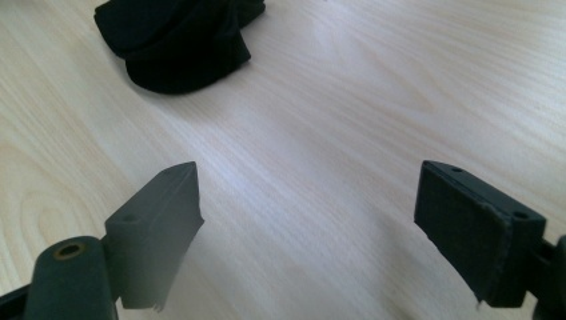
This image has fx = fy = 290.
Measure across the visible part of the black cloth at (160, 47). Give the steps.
Actual span: about 7.4 cm
Edges: (110, 47), (246, 47)
Span in the image = 246 - 110 = 136 px
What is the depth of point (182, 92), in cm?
16.2
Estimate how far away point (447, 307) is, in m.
0.10
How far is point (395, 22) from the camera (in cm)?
18.8
